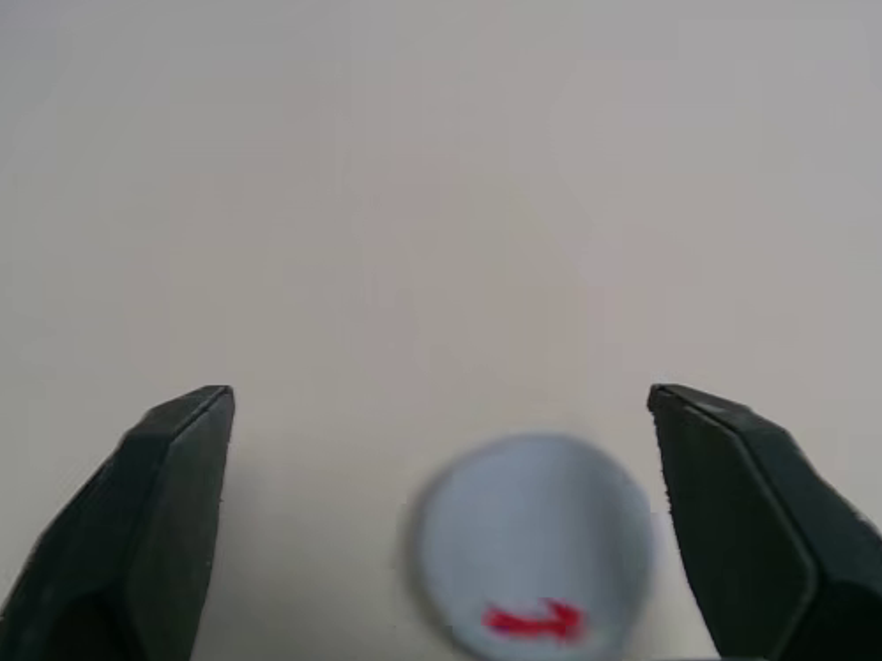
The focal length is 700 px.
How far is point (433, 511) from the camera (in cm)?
15.1
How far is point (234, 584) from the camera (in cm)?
15.7
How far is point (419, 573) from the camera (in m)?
0.144
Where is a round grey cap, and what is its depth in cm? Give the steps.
Location: (536, 548)
Edges: (406, 533), (653, 567)
Size in the image = √((653 − 406)² + (567 − 533)²) = 249 px
Physical size ≈ 5.0 cm
Depth = focal length × physical size ÷ size in the image = 700 × 5.0 ÷ 249 = 14.1 cm
